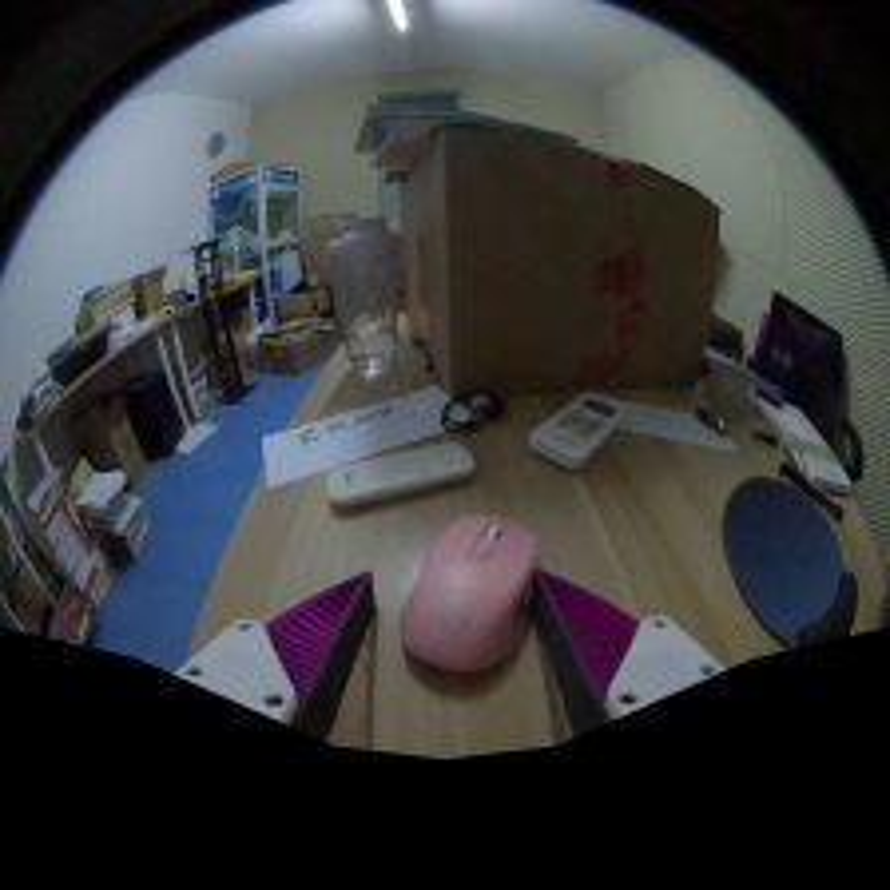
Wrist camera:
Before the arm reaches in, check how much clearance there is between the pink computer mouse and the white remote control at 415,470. 8.5 centimeters.
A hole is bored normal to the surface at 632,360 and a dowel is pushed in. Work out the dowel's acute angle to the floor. 2 deg.
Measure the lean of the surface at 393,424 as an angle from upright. 90 deg.
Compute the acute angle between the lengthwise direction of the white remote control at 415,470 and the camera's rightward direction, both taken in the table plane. 15 deg.
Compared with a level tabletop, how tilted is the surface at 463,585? 7 deg.
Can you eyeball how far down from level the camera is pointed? 35 deg.
